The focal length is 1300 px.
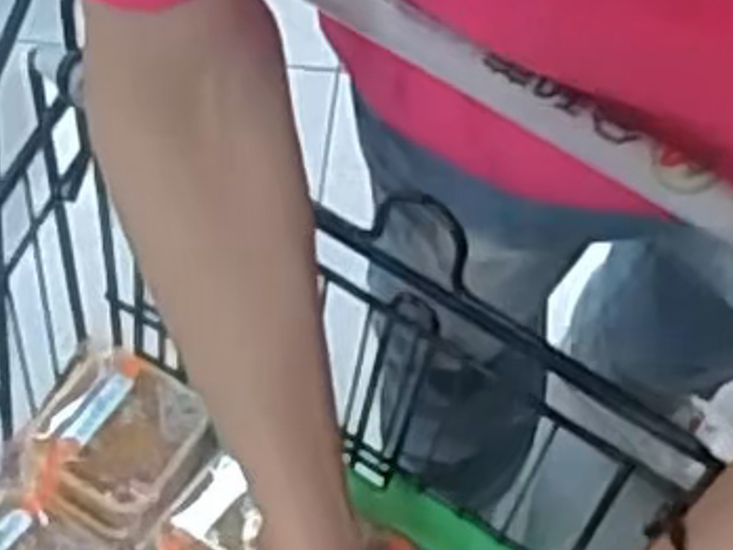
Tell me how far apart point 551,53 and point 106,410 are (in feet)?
1.220

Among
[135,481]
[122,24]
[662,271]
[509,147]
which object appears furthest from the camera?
[662,271]

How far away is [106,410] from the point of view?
2.630 ft

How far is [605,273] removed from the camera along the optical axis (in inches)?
48.39

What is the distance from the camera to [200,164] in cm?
47.2

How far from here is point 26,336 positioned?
0.799 m

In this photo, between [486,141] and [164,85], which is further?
[486,141]

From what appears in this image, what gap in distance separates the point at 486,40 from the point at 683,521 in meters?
0.232

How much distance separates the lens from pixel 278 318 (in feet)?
1.663

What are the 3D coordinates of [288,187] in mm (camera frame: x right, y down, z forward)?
(-30, -33, 503)

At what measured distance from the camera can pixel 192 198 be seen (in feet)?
1.552

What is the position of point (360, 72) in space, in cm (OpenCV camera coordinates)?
(-0.3, -10.9, 70.9)

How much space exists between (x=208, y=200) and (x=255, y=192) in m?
0.019

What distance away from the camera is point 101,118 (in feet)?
1.523

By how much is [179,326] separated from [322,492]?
4.07 inches

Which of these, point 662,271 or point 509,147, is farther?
point 662,271

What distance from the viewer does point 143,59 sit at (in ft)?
1.514

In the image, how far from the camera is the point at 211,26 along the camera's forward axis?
467 mm

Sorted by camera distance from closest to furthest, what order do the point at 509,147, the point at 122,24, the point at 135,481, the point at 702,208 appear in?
the point at 122,24 < the point at 702,208 < the point at 509,147 < the point at 135,481

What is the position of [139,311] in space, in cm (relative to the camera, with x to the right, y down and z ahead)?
(-13.8, 2.3, 80.0)

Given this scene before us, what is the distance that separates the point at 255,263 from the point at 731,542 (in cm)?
21.0

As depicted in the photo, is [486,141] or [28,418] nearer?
[486,141]

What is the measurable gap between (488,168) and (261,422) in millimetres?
227
